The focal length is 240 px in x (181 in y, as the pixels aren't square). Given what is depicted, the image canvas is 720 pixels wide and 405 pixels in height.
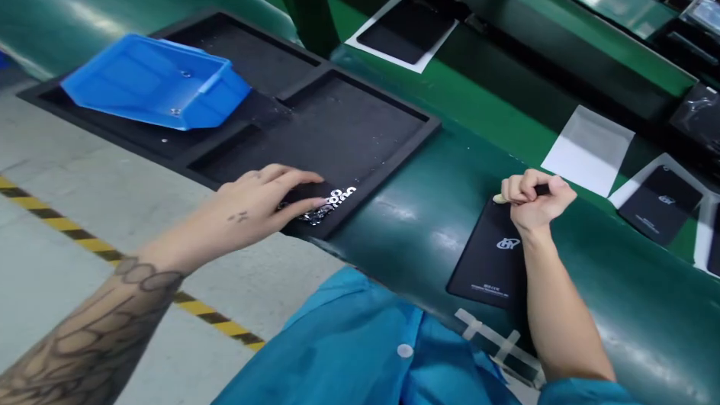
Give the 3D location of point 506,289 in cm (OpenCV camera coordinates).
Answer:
(20.9, 17.7, 32.4)

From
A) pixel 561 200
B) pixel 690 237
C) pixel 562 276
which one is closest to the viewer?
pixel 561 200

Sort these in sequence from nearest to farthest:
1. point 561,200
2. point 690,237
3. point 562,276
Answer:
point 561,200, point 562,276, point 690,237

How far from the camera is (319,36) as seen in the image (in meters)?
0.385

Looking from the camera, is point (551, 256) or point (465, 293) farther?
point (465, 293)

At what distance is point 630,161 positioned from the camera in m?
0.322

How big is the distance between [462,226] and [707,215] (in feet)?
1.805

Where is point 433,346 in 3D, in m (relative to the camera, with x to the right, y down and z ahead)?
(0.099, 0.261, 0.342)

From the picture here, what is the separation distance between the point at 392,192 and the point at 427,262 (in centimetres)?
15.2

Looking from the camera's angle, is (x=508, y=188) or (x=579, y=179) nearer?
(x=508, y=188)

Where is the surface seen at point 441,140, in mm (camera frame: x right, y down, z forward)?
(129, -138, 380)

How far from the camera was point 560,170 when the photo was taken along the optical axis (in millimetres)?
344

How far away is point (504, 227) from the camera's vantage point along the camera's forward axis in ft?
1.117

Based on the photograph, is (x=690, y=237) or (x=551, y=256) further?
(x=690, y=237)

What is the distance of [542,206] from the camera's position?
8.60 inches

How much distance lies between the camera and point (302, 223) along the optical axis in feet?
1.250

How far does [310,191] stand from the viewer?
0.402 meters

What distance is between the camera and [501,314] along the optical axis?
32.7cm

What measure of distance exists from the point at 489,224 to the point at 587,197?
204 millimetres

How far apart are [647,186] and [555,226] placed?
0.251 meters

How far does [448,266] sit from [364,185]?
0.665ft

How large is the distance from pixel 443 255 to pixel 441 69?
0.462 meters

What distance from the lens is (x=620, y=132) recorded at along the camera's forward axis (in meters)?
0.333
